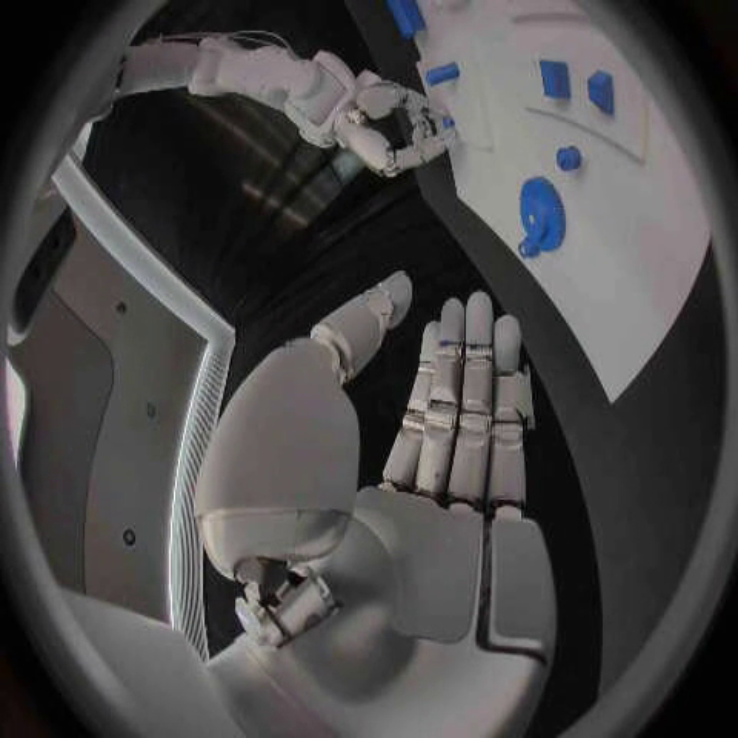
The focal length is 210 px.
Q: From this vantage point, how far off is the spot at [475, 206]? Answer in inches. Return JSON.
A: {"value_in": 11.6}
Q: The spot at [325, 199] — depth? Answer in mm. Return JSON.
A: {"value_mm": 1147}
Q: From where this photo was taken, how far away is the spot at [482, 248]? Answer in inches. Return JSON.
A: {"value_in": 14.0}
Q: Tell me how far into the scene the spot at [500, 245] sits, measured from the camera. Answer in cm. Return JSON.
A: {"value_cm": 27.2}
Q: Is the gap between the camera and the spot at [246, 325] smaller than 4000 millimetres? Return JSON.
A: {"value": true}
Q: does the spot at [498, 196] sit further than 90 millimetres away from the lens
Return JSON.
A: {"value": true}
